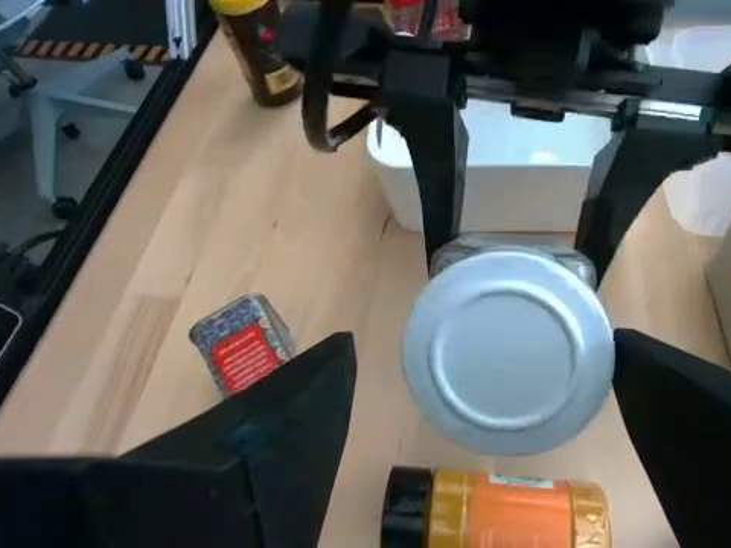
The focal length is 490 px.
**With a reach of 94 millimetres from the fingertips, would the gripper be unable to touch the orange jar without moving the arm?**
Yep

**In terms of distance from the camera, is the orange jar closer or farther than the silver cap @ (x=507, y=353)?**
Farther

**Is the orange jar down or up from the silver cap @ (x=507, y=353), going by the image?**
Down

**Tell me: right or left, which way does the silver cap @ (x=507, y=353) have to move to be centred across the width of the photo?**
Left

